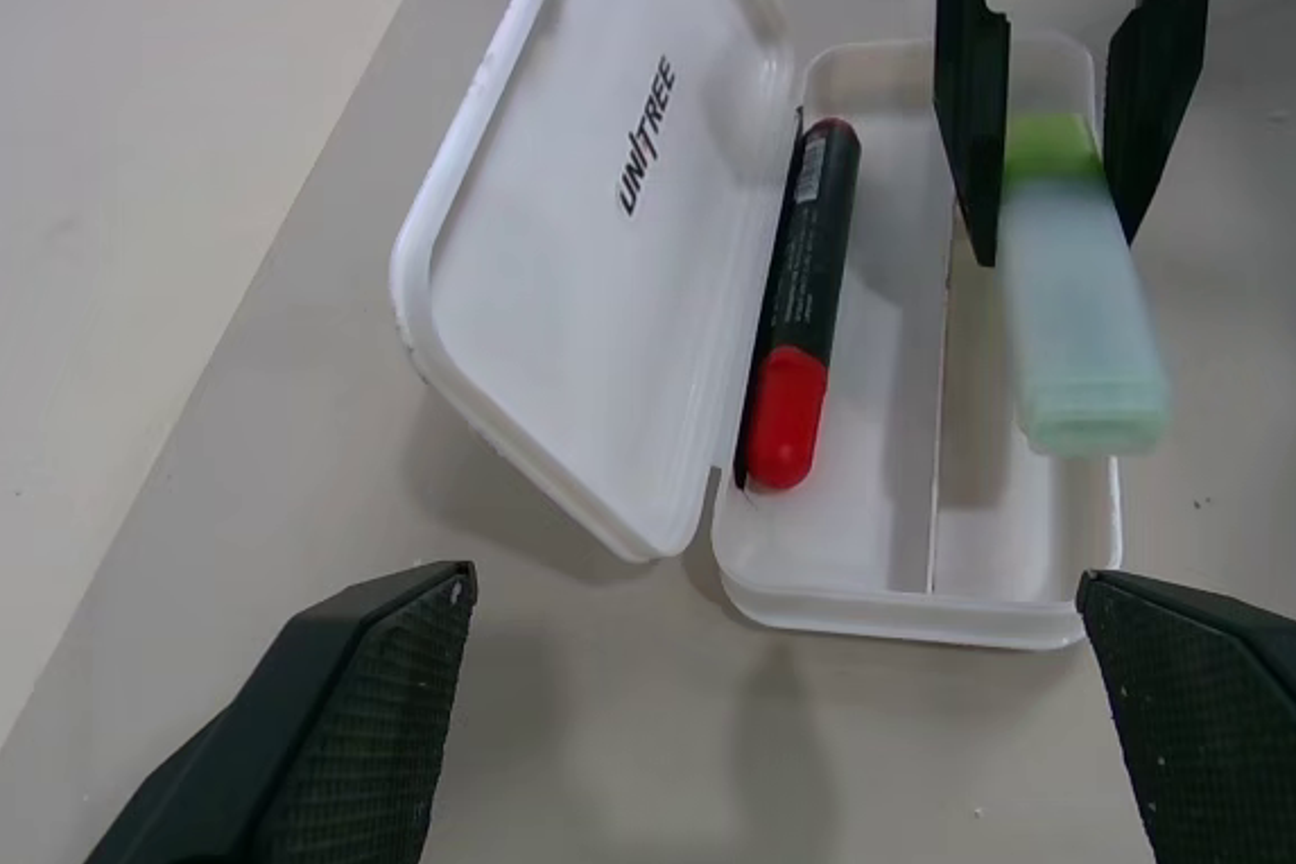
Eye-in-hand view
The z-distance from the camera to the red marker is 21.9 cm.
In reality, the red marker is 1.6 cm wide.
